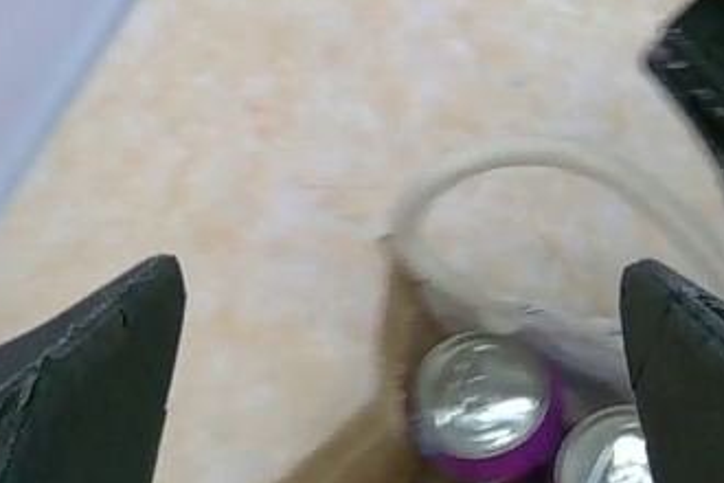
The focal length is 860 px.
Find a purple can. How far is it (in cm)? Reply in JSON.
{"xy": [485, 400], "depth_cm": 34.9}
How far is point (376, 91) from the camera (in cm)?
61.2
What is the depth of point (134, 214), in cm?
60.3
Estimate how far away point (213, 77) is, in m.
0.658
